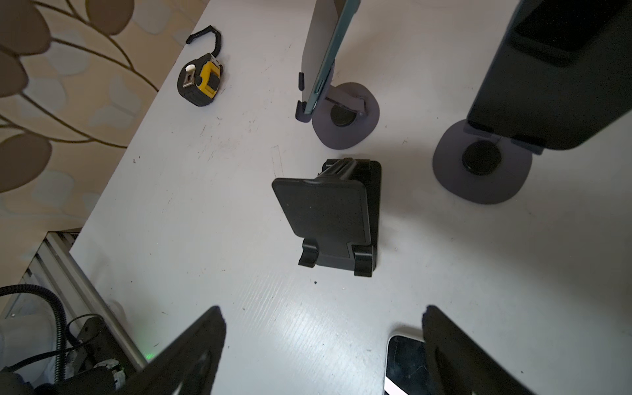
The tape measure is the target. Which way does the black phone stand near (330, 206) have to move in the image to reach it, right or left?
left
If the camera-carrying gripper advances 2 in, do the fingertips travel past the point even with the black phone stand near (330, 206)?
nope
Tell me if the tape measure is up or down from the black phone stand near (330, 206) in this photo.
up
